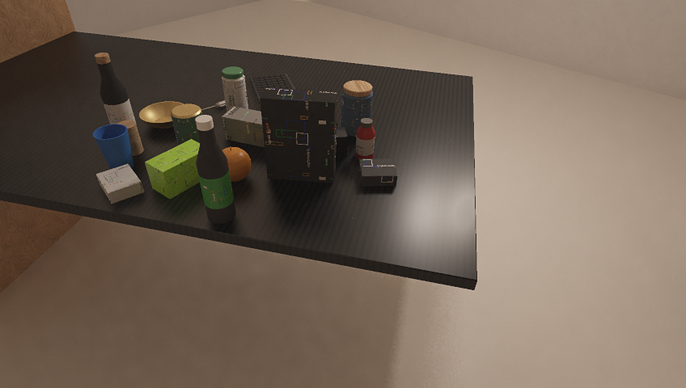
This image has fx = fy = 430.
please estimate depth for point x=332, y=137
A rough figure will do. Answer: 96 cm.
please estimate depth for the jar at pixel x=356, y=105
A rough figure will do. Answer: 115 cm.
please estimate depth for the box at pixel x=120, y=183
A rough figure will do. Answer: 96 cm.
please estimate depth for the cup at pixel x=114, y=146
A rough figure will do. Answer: 99 cm.
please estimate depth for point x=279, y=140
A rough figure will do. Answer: 98 cm.
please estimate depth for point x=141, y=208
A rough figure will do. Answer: 94 cm.
